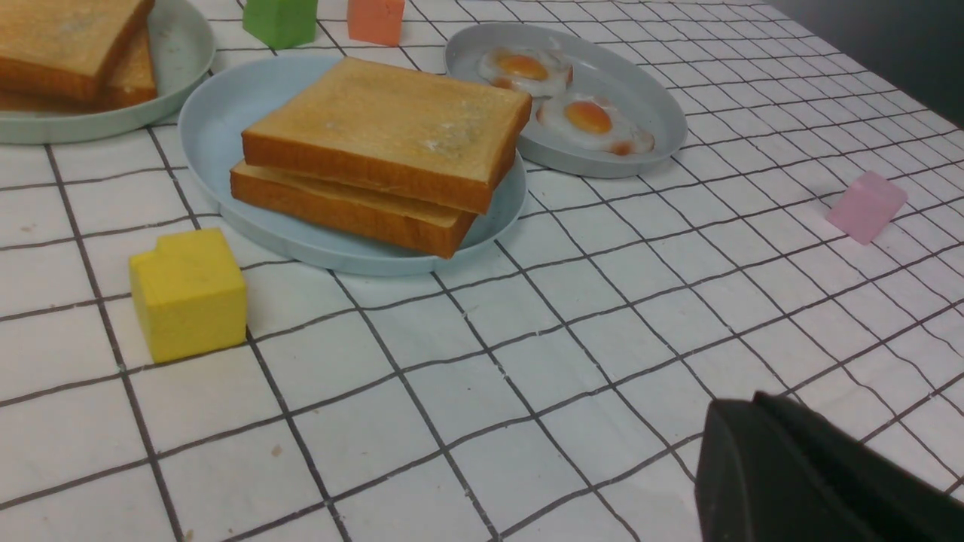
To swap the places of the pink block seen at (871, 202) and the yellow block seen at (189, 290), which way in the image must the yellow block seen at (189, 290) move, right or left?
Right
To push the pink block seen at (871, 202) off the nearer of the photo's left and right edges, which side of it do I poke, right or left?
Left
